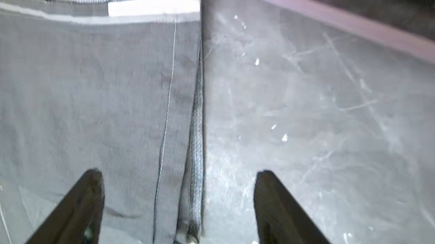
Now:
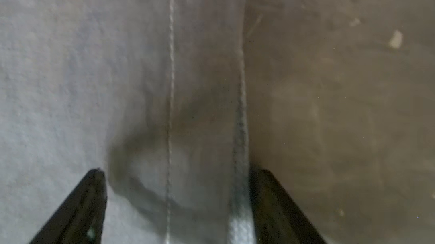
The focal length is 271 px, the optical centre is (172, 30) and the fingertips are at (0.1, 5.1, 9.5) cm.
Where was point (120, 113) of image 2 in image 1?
[150, 84]
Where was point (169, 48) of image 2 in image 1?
[172, 57]
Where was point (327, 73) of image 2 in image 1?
[234, 74]
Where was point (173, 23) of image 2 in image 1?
[174, 47]
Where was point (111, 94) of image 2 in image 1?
[148, 75]
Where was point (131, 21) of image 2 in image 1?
[159, 45]
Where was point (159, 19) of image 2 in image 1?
[169, 45]
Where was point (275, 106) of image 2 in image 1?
[215, 88]
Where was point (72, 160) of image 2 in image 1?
[125, 109]
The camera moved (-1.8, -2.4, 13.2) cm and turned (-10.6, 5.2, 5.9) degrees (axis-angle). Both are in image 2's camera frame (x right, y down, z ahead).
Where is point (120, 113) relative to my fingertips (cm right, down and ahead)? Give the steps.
Match in image 1: (150, 84)
Lens distortion: small
With the camera's turn undone = (150, 84) rotated by (10.6, -5.2, -5.9) degrees = (129, 37)
Parallax in y = 37 - 113 = -76 px
Pixels from centre = 37 - 30 = 7 px
Depth = (focal length * move down - pixels from centre * move ahead) / parallax = (271 * (-2.4) - 7 * 13.2) / (-76) = (-650.4 - 92.4) / (-76) = -742.8 / (-76) = 9.8 cm
Right of the camera: about -1.9 cm
Down from the camera: about 2.8 cm
From the fingertips = (right, down, depth) - fingertips = (-1.9, 2.8, 9.8) - (0.1, 5.1, 9.5) = (-2.0, -2.3, 0.3) cm
If I closed now, would that point be between the fingertips? no
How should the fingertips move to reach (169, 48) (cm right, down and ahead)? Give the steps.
Match in image 1: (172, 57)
Lens distortion: small, but non-square pixels can throw off triangulation
Depth by eye: about 8.3 cm
Right of the camera = (x - centre x) * depth / focal length = (169 - 172) * 8.3 / 271 = -0.1 cm
Down from the camera = (y - centre y) * depth / focal length = (48 - 30) * 8.3 / 271 = 0.6 cm
From the fingertips = (right, down, depth) - fingertips = (-0.1, 0.6, 8.3) - (0.1, 5.1, 9.5) = (-0.2, -4.5, -1.2) cm
If I closed now, would that point be between the fingertips? no
